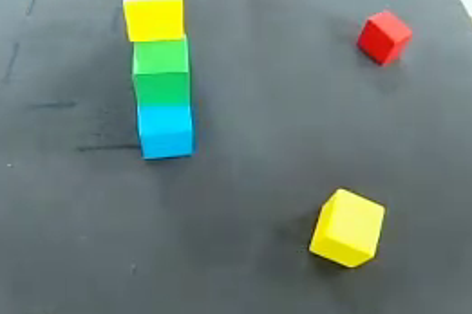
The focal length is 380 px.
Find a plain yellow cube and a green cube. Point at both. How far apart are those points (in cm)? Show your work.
Plain yellow cube: at (154, 4), depth ~ 17.4 cm
Green cube: at (158, 60), depth ~ 19.2 cm
Offset in the image plane ~ 2.5 cm
Depth offset = 19.2 - 17.4 = 1.8 cm
Straight-line distance = sqrt(offset in the image plane**2 + depth offset**2) = sqrt(2.5**2 + 1.8**2) = 3.1 cm
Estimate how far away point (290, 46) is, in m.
0.279
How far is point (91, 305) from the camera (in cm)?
20.2
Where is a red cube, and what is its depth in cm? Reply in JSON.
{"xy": [384, 40], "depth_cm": 25.8}
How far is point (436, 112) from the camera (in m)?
0.261
